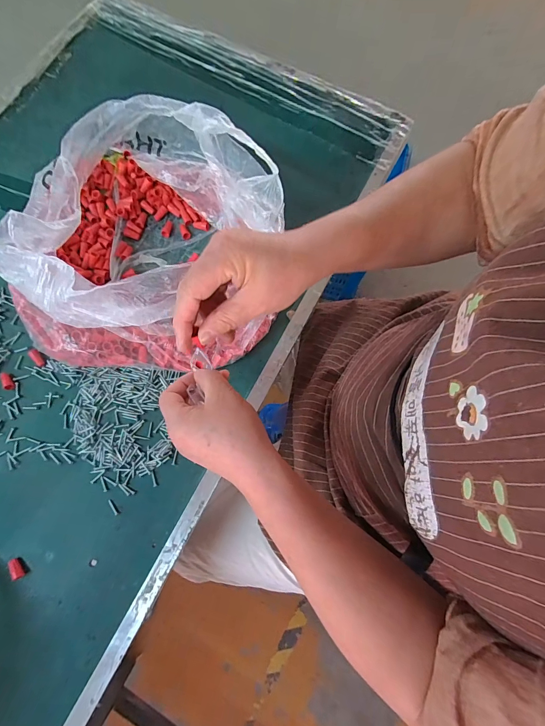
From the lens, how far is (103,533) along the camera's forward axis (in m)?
0.361

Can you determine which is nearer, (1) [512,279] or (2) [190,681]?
(1) [512,279]

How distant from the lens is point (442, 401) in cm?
23.2

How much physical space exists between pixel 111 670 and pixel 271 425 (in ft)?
1.989

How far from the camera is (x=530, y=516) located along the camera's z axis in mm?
161

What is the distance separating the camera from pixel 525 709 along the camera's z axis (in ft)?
0.546

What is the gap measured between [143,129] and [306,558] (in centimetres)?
58.0

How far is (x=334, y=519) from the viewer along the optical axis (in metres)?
0.259

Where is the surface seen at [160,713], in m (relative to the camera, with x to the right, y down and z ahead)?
(-0.306, 0.964, 0.792)

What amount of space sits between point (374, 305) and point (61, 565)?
545 mm

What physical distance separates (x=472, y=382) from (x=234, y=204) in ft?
1.152

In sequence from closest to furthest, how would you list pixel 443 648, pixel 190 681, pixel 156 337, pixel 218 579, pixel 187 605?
1. pixel 443 648
2. pixel 156 337
3. pixel 218 579
4. pixel 190 681
5. pixel 187 605

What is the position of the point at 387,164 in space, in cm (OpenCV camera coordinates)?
(17.9, -31.0, 56.5)

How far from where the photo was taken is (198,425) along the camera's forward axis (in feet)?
0.841

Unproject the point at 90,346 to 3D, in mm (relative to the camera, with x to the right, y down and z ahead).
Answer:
(-227, -18, 392)

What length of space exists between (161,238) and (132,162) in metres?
0.116

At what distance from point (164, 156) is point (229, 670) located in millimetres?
1300

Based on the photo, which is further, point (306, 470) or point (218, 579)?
point (218, 579)

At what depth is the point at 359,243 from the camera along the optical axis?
28.0cm

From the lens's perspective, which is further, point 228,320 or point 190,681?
point 190,681

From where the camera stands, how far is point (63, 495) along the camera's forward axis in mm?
367

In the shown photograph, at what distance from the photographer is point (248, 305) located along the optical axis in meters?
0.259

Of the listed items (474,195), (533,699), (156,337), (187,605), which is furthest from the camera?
(187,605)
